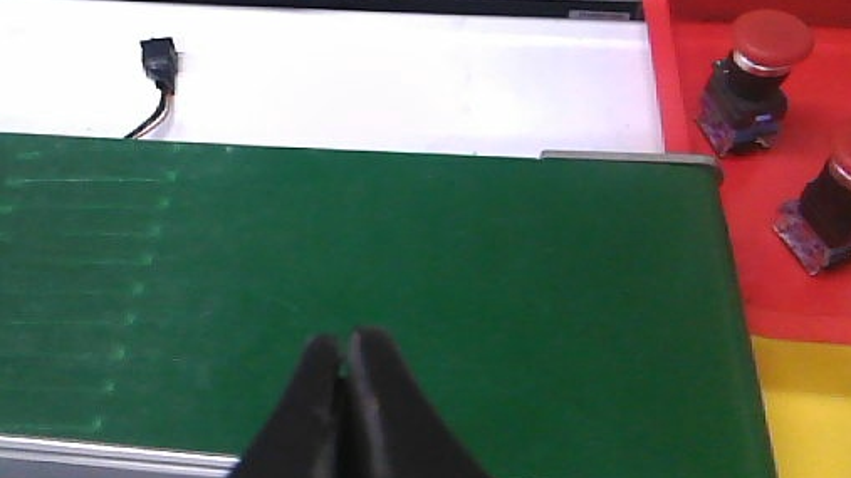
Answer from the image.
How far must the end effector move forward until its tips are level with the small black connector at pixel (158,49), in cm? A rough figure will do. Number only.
41
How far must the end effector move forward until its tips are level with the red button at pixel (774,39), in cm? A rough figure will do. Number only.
30
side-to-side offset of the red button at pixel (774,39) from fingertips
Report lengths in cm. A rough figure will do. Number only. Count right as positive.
+20
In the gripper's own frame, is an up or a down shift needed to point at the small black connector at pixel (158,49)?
down
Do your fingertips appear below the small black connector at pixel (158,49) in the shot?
yes
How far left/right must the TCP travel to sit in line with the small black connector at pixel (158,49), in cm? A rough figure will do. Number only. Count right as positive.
-12
